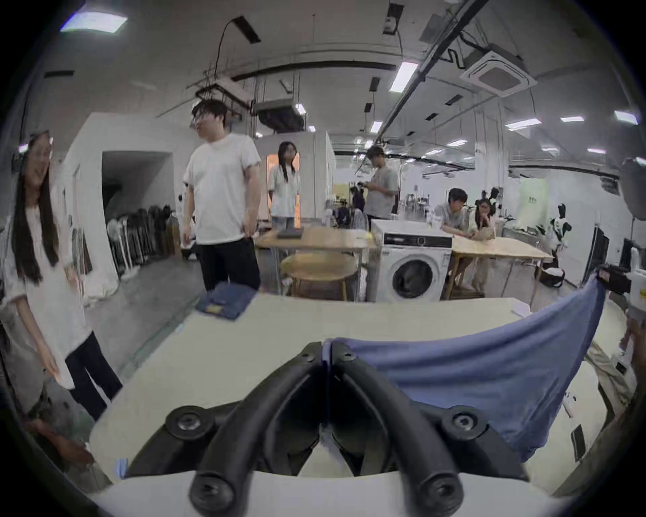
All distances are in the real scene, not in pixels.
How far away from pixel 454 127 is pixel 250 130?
24.243 ft

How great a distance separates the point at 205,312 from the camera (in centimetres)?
80.4

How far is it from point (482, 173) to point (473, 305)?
250.77 inches

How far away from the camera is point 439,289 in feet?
4.63

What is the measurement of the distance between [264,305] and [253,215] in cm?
52.3

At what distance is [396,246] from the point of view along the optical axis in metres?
1.32

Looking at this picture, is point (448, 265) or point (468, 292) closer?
point (448, 265)

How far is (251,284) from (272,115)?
193.48 inches

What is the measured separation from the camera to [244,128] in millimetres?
4638

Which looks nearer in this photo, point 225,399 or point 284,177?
point 225,399

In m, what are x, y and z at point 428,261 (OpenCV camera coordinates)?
(0.806, 0.020, 1.336)

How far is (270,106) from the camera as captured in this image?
3729mm

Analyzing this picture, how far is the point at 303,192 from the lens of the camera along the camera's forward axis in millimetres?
5937

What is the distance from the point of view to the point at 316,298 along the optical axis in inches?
84.55

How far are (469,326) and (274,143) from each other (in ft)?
21.89

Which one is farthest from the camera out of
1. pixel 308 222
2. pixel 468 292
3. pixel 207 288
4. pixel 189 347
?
pixel 308 222

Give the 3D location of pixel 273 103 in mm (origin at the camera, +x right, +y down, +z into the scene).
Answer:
(-1270, -3927, 3702)

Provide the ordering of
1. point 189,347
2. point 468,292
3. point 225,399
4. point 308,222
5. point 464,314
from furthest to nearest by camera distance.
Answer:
point 308,222, point 468,292, point 464,314, point 189,347, point 225,399

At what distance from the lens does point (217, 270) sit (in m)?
1.15

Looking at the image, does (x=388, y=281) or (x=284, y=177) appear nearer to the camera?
(x=388, y=281)

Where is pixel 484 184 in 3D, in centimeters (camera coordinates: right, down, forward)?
(519.5, -239.6, 444.6)

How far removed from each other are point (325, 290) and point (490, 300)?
1.77 meters

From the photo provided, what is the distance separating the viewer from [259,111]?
3819 mm
